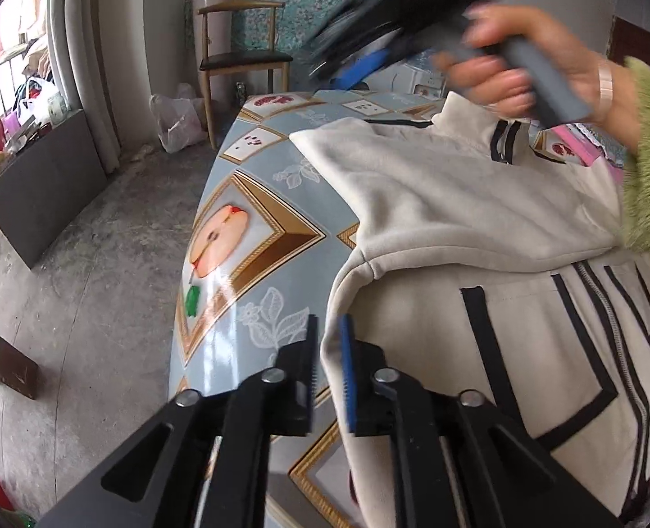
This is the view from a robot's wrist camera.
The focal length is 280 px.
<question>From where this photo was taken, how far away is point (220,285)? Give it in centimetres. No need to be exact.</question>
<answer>18 centimetres</answer>
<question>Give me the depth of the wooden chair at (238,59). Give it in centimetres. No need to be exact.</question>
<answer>91 centimetres</answer>
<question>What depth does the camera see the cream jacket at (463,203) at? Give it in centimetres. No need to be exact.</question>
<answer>21 centimetres</answer>
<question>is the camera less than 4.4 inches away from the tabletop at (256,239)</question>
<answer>no</answer>
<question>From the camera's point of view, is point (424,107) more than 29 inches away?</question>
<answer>no</answer>
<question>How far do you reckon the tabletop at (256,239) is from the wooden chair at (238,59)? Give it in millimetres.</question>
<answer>1171 millimetres</answer>
